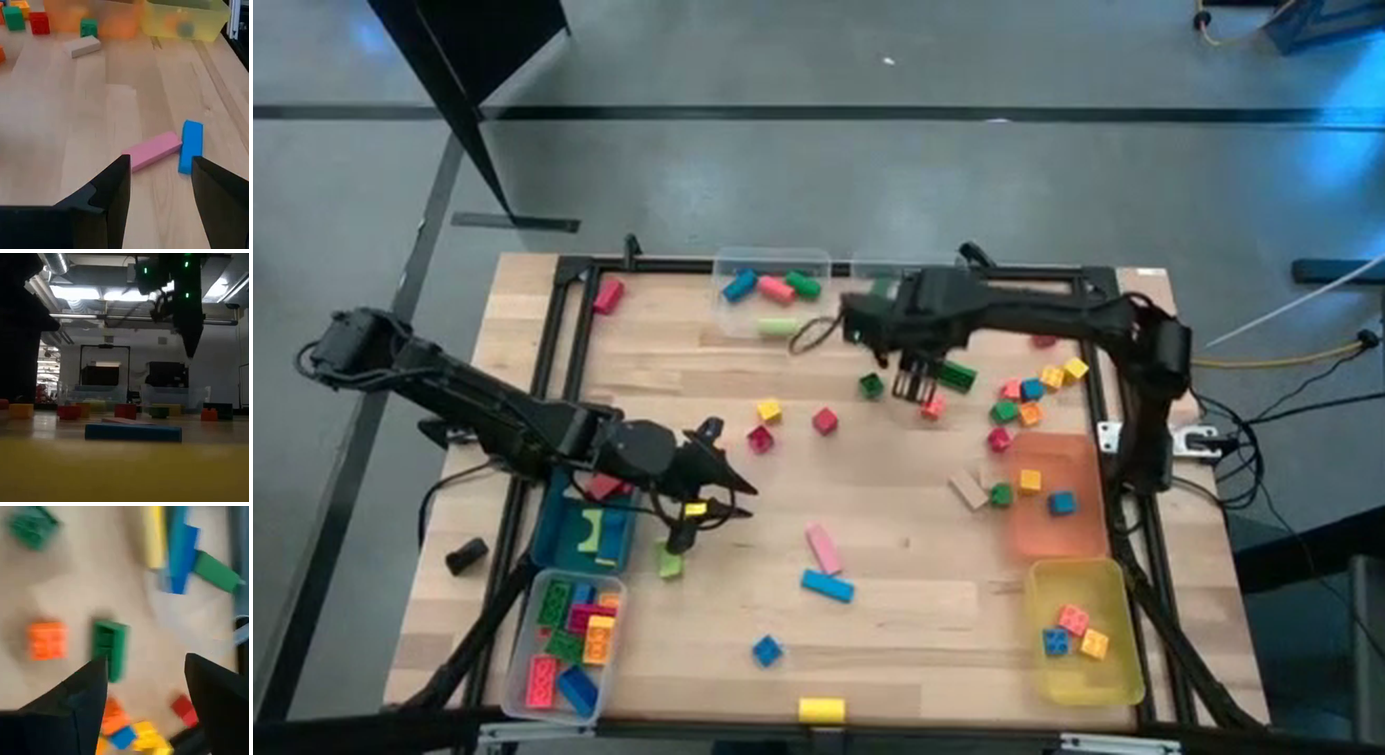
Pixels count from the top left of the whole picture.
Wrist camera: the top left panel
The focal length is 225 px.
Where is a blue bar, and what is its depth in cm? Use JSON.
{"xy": [189, 144], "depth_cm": 27.3}
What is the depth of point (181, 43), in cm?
47.4
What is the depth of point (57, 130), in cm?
27.7
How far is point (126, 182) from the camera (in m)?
0.088
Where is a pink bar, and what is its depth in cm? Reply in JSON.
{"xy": [152, 150], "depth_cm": 26.0}
